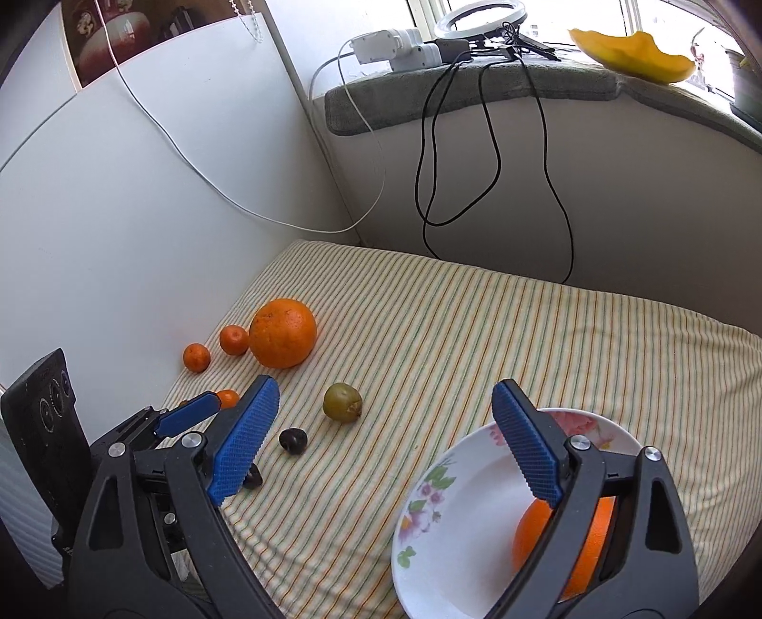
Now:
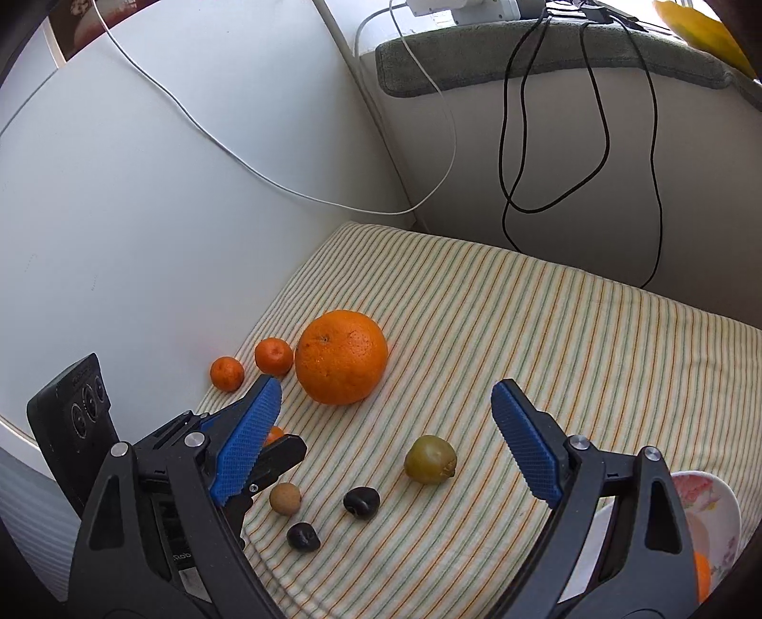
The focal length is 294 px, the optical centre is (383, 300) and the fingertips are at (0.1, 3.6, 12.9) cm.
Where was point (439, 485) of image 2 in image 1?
[352, 424]
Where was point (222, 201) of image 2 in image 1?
[198, 218]
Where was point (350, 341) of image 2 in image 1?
[286, 316]
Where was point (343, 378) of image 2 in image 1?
[281, 343]
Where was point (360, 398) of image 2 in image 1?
[297, 363]
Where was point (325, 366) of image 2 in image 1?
[268, 334]
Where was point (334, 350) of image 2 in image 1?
[275, 323]
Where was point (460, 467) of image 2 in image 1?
[367, 409]
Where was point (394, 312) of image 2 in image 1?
[325, 303]
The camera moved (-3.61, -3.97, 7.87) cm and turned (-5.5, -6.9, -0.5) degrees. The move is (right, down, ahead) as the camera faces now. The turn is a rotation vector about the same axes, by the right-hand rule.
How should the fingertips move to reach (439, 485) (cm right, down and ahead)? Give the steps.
Match in image 1: (352, 424)
Lens distortion: too large to triangulate
Estimated depth ≈ 16.4 cm
Right of the camera ≈ 3.7 cm
Down from the camera ≈ 12.2 cm
From the fingertips = (right, down, depth) − fingertips = (3.7, 12.2, 16.4) − (0.1, 3.6, 12.9) = (3.6, 8.6, 3.5) cm
Between the fingers? no
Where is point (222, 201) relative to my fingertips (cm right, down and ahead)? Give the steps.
Match in image 1: (198, 218)
Lens distortion: too large to triangulate
Estimated depth ≈ 26.1 cm
Right of the camera ≈ -16.9 cm
Down from the camera ≈ -10.4 cm
From the fingertips = (right, down, depth) − fingertips = (-16.9, -10.4, 26.1) − (0.1, 3.6, 12.9) = (-17.0, -14.0, 13.2) cm
Between the fingers? no
